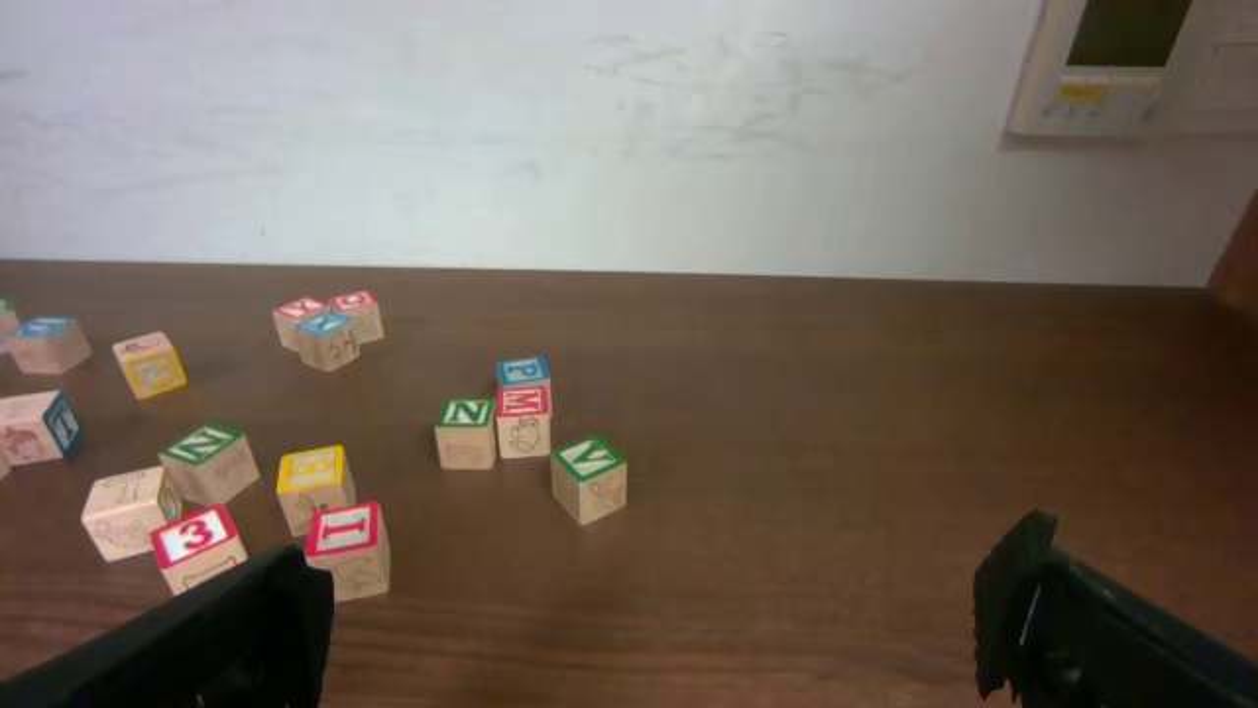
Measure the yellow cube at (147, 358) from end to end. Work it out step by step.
Real size ≈ 3.9 cm
Opposite edges: (139, 337), (161, 391)
Size in pixels = √((161 − 139)² + (391 − 337)²) = 58 px
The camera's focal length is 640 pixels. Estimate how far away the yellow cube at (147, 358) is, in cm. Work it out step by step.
Distance from the camera = focal length × real size ÷ size in pixels = 640 × 3.9 ÷ 58 = 43.0 cm
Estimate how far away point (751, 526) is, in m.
0.337
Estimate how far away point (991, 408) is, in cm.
43.7
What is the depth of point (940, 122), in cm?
55.3
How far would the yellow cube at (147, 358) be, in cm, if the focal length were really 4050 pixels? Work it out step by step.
Distance from the camera = focal length × real size ÷ size in pixels = 4050 × 3.9 ÷ 58 = 272.3 cm
